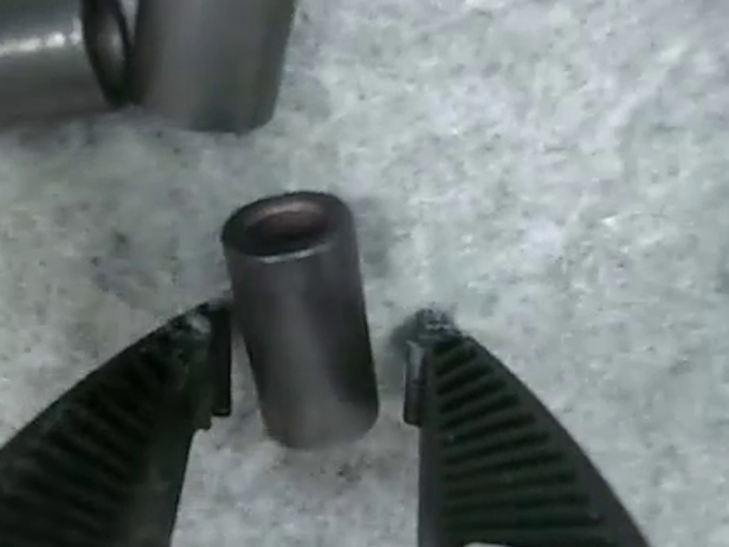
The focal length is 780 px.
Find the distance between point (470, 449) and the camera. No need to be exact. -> Roughly 10 cm.
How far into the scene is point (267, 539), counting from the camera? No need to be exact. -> Roughly 15 cm.
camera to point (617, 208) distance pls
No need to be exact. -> Roughly 11 cm.
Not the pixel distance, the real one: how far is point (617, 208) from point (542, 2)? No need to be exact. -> Roughly 3 cm.
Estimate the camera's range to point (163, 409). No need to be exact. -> Roughly 11 cm.
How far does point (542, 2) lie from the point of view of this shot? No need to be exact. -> Roughly 9 cm.
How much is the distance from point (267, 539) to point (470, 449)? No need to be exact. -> Roughly 6 cm.
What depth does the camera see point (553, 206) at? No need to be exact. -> Roughly 11 cm.
